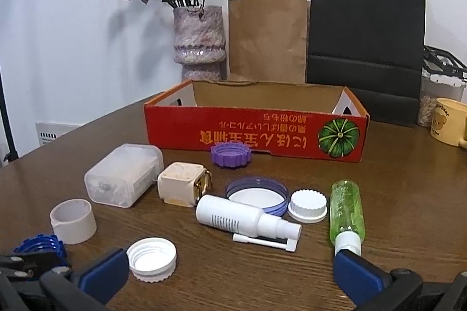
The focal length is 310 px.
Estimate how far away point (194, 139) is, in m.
0.468
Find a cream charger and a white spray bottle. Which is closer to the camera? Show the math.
Cream charger: at (183, 184), depth ≈ 32.4 cm
White spray bottle: at (246, 217), depth ≈ 27.5 cm
Compare the depths: 27.5 < 32.4
Answer: white spray bottle
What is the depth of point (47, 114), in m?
1.205
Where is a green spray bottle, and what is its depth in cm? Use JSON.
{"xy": [348, 212], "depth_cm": 27.0}
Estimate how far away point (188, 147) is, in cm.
47.5
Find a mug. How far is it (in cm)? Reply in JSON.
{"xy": [453, 123], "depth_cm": 49.7}
